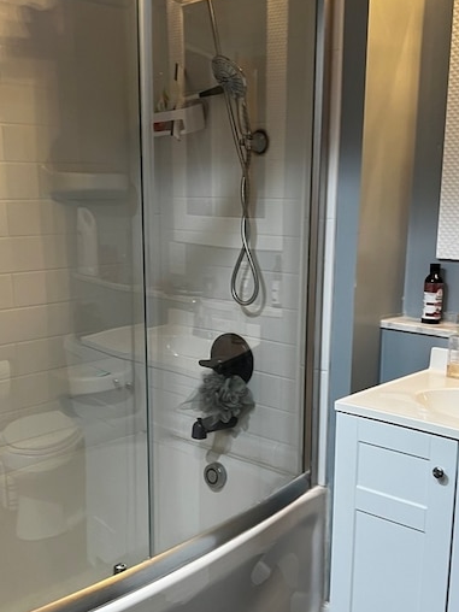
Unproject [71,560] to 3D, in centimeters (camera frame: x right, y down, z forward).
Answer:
(-49, 78, 222)

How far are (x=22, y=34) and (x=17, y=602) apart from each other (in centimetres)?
167

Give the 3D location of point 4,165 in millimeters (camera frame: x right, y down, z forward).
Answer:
(-697, -432, 2294)

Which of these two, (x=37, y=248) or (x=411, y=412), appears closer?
(x=411, y=412)

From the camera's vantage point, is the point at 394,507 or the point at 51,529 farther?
the point at 51,529

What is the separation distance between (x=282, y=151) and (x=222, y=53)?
0.35 meters

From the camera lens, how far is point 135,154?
247 centimetres

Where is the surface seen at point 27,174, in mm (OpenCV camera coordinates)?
(-642, -417, 2354)

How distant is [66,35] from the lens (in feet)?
7.72

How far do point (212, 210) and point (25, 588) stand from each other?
130 cm

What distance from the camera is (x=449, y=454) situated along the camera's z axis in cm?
168

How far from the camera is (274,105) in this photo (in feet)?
7.60

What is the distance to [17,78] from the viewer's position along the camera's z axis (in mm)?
2278

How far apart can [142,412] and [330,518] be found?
2.32ft

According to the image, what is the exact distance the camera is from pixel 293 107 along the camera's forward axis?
2284 mm

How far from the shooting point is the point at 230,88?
7.71 feet

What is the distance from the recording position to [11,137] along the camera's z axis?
7.52 ft

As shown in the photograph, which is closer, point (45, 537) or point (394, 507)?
point (394, 507)

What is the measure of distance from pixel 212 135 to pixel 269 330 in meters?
0.65

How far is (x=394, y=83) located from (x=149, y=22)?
2.46 ft

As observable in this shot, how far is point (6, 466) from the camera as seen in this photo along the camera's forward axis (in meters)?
2.29
